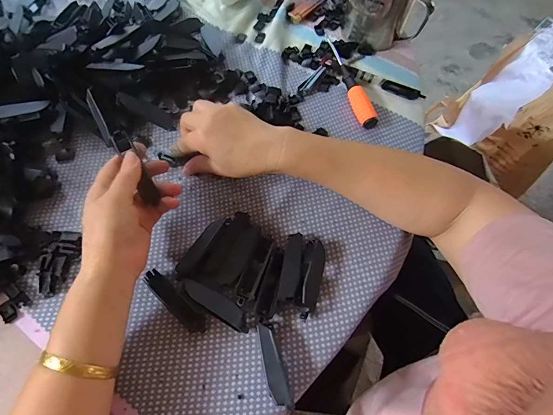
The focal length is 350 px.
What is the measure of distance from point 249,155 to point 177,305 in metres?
0.159

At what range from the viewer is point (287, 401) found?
292mm

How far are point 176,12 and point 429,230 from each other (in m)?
0.473

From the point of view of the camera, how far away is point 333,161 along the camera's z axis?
33.8cm

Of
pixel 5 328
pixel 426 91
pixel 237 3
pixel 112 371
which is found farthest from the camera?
pixel 426 91

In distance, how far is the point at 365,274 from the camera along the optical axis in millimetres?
360

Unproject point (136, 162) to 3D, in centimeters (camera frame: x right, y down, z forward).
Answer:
(-12.6, -4.1, 30.7)

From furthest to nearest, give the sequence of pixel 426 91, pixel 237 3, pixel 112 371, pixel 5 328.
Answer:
pixel 426 91
pixel 237 3
pixel 5 328
pixel 112 371

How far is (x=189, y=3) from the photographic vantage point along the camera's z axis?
0.530 meters

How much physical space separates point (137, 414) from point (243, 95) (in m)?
0.366

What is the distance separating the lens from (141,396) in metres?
0.295

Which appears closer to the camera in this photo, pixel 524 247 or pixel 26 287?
pixel 524 247

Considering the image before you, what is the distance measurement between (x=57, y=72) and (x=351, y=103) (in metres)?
0.358

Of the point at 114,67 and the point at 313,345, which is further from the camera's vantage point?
the point at 114,67

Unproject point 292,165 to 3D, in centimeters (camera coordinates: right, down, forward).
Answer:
(1.5, -4.1, 34.0)

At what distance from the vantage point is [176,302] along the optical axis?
33.0 centimetres

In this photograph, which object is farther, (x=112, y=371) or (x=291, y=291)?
(x=291, y=291)

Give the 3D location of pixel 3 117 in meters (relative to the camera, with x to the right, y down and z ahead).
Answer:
(-0.309, -0.101, 0.375)

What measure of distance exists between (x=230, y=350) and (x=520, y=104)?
88.7 centimetres

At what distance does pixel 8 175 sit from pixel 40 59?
0.471ft

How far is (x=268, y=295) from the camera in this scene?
34.6cm

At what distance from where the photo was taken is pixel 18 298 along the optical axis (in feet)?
1.050

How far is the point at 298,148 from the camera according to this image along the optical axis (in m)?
0.335
